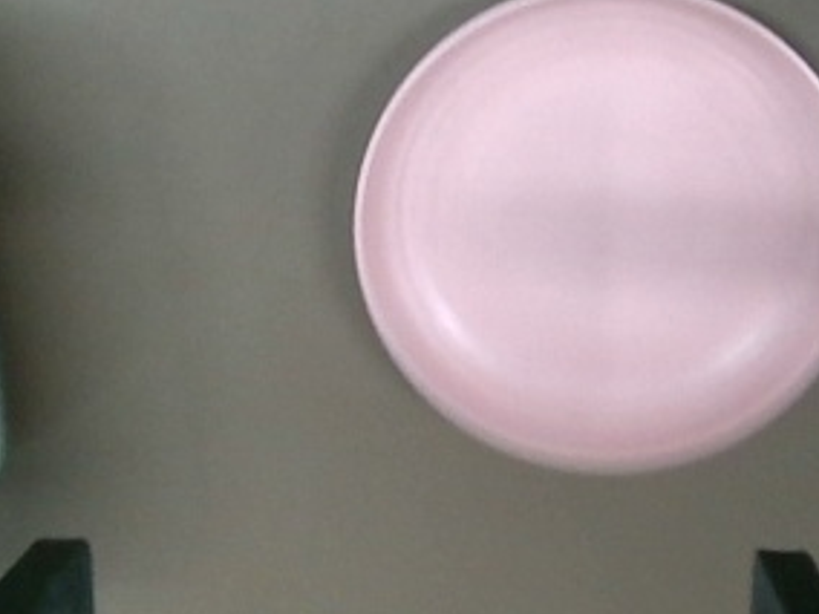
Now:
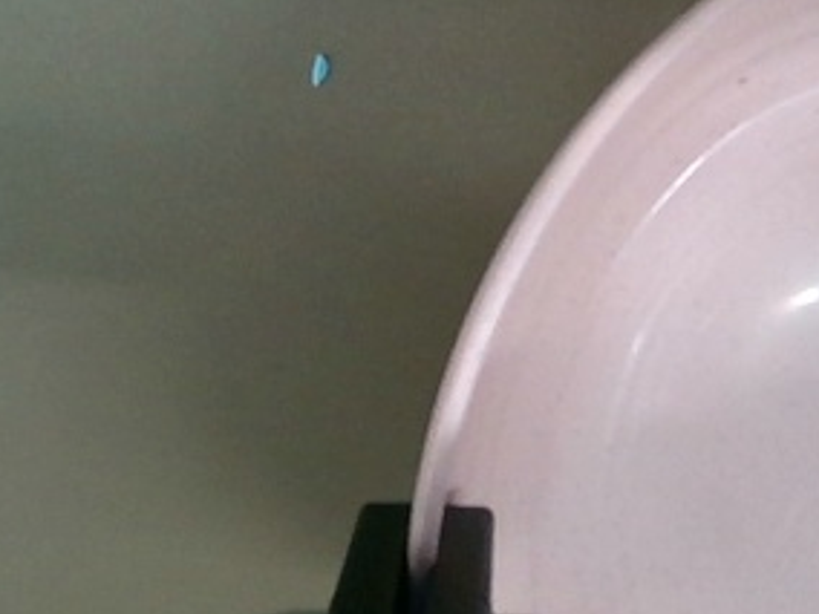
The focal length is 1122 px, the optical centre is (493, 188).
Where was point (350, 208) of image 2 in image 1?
out of view
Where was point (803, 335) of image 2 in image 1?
out of view
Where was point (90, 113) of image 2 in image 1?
out of view
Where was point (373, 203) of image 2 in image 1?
out of view
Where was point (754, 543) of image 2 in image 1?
out of view
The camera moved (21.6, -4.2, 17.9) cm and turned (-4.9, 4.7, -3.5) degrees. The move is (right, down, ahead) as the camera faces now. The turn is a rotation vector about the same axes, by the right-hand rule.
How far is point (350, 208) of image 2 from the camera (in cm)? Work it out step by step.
Match in image 1: out of view, so can't triangulate
Depth by eye ≈ 27.7 cm
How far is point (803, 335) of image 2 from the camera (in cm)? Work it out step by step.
Match in image 1: out of view, so can't triangulate
Depth by eye ≈ 19.1 cm
